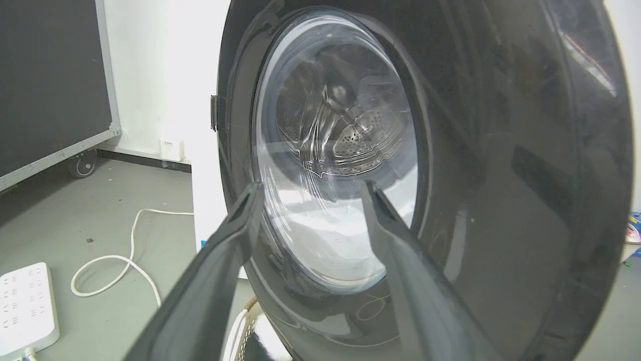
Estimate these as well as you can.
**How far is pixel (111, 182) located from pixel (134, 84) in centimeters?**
about 41.5 centimeters

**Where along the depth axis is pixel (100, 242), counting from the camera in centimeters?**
about 70.5 centimeters

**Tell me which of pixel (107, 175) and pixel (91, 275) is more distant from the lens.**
pixel (107, 175)

